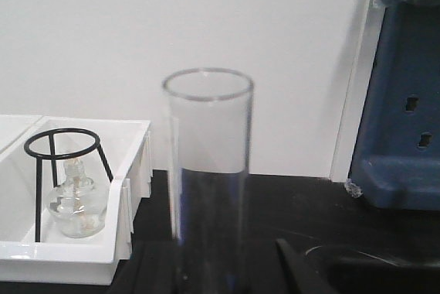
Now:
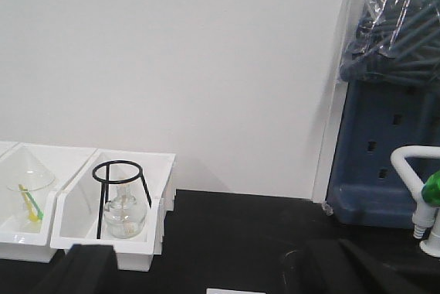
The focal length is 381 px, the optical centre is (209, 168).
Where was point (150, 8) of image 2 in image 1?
out of view
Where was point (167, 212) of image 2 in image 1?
[142, 199]
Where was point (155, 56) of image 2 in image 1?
out of view
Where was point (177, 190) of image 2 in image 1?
[155, 171]
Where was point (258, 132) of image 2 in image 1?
[260, 91]
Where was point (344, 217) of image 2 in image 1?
[379, 198]
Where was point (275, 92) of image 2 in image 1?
[283, 33]
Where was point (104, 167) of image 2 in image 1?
[46, 138]
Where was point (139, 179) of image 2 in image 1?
[95, 152]
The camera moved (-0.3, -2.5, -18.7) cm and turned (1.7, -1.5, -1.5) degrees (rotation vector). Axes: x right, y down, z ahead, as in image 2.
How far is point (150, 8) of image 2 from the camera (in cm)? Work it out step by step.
In image 1: out of view, so can't triangulate
Depth ≈ 68.4 cm
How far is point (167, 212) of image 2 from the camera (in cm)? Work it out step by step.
In image 1: (142, 199)
Lens distortion: small
Without the rotation = (142, 199) rotated by (-1.7, 1.5, 1.5) degrees = (151, 209)
Parallax in x = 151 − 167 = -16 px
Pixels from centre = 151 − 209 = -58 px
Depth = (focal length × move right − pixels from centre × move ahead) ÷ parallax = (381 × (-0.3) − (-58) × (-18.7)) ÷ (-16) = (-114.3 − 1084.6) ÷ (-16) = -1198.9 ÷ (-16) = 74.9 cm
